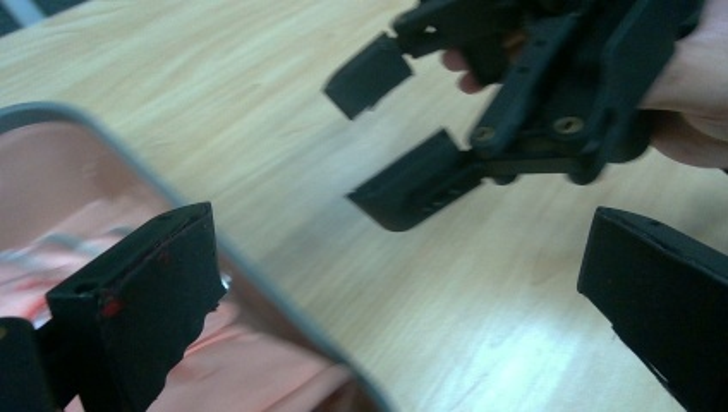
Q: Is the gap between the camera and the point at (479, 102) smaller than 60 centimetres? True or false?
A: true
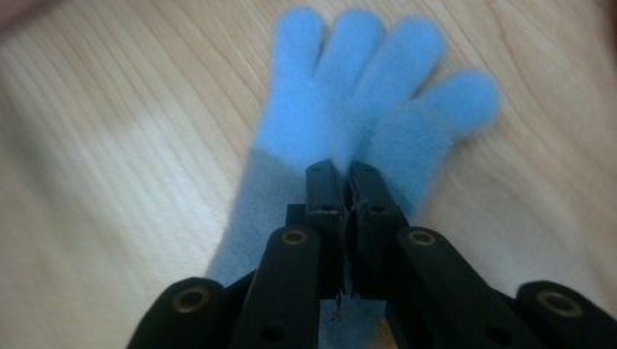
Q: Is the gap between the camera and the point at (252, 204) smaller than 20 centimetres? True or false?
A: true
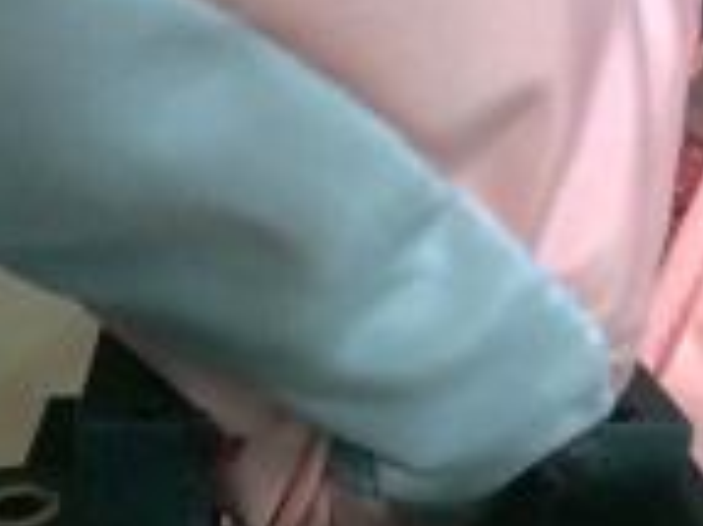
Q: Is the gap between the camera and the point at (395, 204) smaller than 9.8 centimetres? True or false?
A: true
